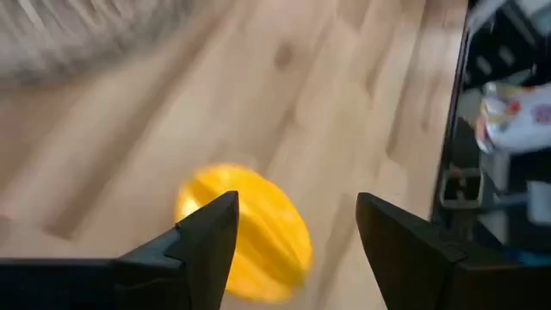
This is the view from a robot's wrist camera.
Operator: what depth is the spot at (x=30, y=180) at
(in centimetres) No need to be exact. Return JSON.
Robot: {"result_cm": 17}
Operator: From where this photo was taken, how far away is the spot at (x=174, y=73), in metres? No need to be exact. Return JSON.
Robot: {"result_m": 0.23}
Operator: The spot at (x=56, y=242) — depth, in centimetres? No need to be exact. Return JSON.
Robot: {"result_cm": 17}
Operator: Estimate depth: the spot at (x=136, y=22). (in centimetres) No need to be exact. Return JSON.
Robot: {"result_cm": 22}
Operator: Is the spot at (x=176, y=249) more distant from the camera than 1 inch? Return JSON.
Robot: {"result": true}
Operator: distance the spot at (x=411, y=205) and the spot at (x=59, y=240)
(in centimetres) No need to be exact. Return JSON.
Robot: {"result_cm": 34}
